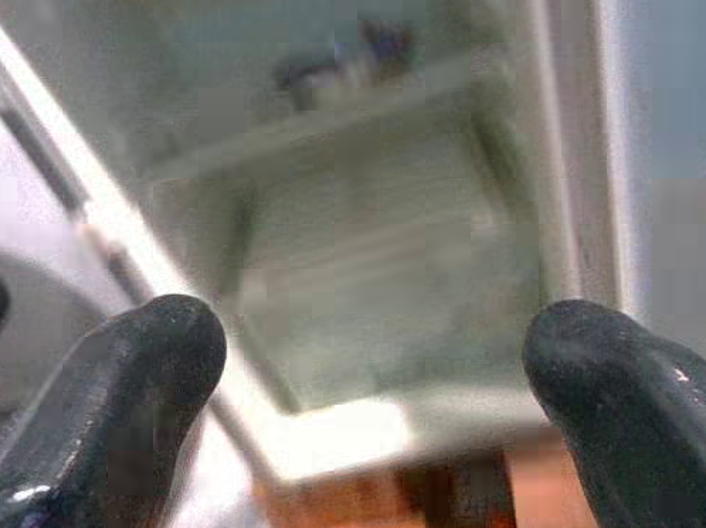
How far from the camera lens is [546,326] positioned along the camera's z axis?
9.4 centimetres

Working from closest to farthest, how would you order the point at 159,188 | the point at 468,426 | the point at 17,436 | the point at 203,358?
the point at 17,436
the point at 203,358
the point at 159,188
the point at 468,426

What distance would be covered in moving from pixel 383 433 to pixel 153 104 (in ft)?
1.574

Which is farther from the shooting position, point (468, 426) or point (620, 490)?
point (468, 426)

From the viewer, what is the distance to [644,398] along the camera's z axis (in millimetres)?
69

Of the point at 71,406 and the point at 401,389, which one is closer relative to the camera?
the point at 71,406

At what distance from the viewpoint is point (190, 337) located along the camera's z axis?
0.296 feet

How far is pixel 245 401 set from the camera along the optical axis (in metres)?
0.675

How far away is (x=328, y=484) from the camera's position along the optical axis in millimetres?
728

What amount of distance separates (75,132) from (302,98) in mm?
207

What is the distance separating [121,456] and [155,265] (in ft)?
1.722

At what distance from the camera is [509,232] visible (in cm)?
59.8

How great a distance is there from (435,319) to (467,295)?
49 mm

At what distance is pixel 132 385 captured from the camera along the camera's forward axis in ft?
0.228

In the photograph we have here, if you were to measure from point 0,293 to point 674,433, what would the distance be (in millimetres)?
1117

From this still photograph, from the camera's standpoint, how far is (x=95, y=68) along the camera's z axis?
546 mm

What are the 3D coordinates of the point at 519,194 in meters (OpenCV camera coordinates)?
(0.176, -0.073, 0.617)

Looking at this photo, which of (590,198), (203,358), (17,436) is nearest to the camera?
(17,436)

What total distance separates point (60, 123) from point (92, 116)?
49 mm

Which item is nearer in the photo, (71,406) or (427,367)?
(71,406)

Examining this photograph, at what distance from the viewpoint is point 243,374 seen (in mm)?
681

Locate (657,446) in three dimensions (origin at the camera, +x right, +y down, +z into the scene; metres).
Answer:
(0.036, 0.021, 0.067)

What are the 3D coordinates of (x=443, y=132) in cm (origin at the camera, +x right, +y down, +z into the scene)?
(12.1, -17.7, 79.2)
